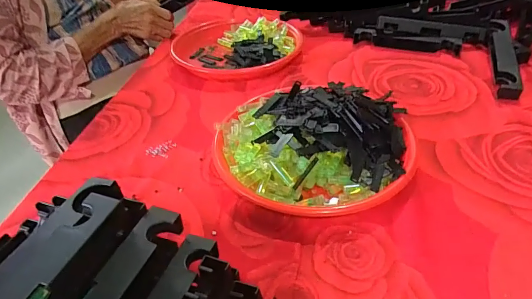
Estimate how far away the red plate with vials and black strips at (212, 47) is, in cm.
73.3
